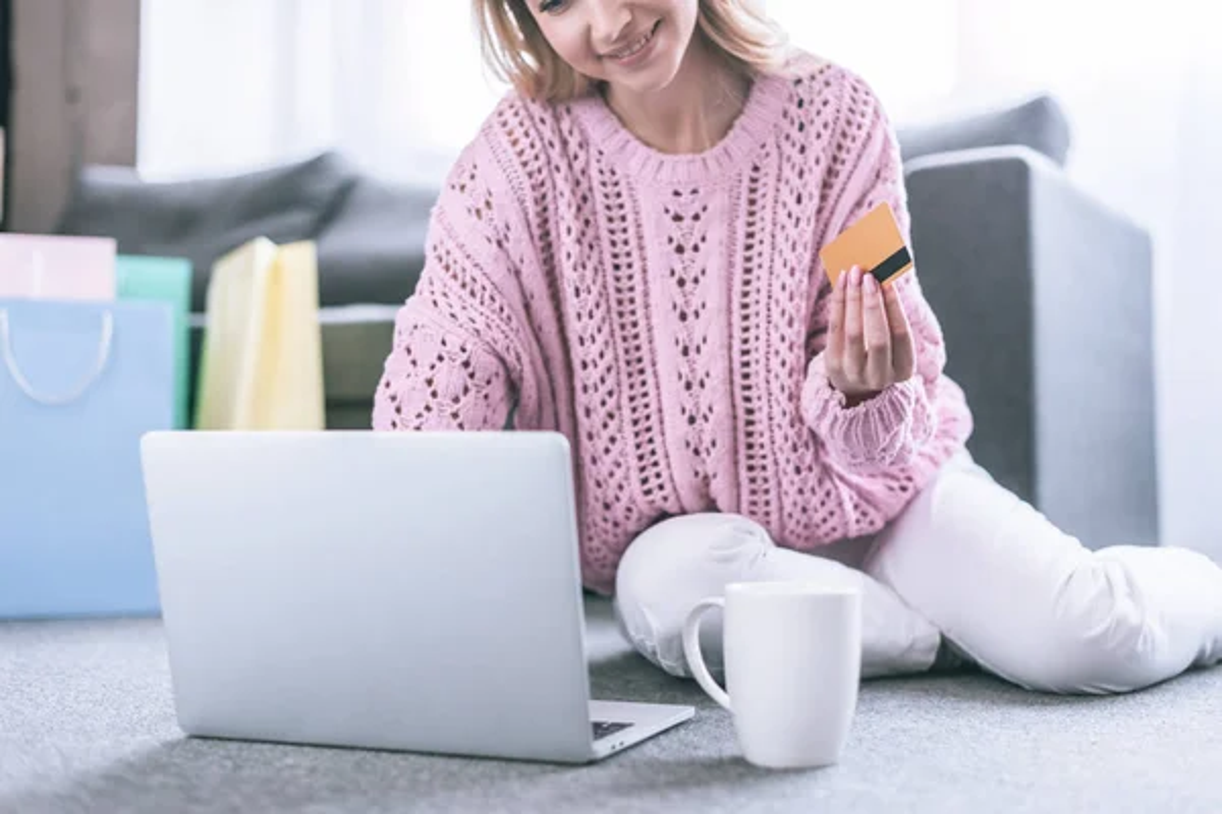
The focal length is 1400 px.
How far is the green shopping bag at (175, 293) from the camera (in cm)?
203.5
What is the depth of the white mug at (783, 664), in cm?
79.4
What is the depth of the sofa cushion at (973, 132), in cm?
183.0
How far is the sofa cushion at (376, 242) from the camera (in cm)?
240.0
